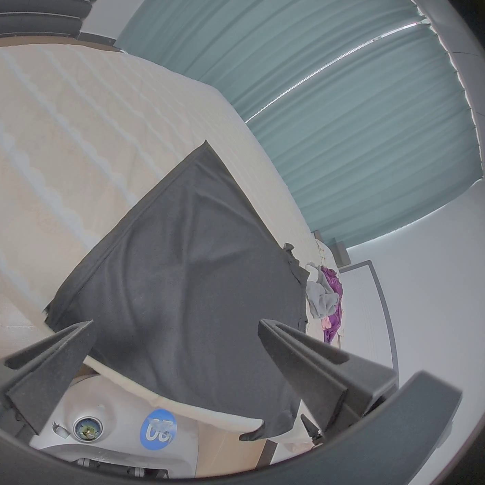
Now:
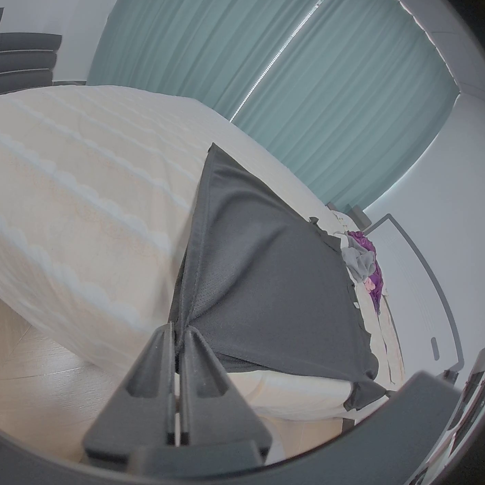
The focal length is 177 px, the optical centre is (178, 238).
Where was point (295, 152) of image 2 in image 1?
[299, 171]
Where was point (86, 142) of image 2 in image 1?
[57, 118]
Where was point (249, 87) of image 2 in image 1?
[276, 94]
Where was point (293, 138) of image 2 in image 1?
[302, 157]
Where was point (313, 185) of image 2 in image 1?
[306, 209]
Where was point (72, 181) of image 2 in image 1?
[25, 163]
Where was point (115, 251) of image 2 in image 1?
[43, 245]
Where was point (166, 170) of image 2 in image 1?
[133, 163]
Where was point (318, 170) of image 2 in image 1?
[316, 196]
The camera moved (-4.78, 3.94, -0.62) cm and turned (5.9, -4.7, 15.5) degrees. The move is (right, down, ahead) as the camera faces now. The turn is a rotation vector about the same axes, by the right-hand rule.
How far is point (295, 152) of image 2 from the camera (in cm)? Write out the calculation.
In image 1: (299, 171)
Lens distortion: too large to triangulate
Estimated depth ~ 133.3 cm
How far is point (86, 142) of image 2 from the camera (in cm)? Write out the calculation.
In image 1: (57, 118)
Lens distortion: too large to triangulate
Estimated depth ~ 20.6 cm
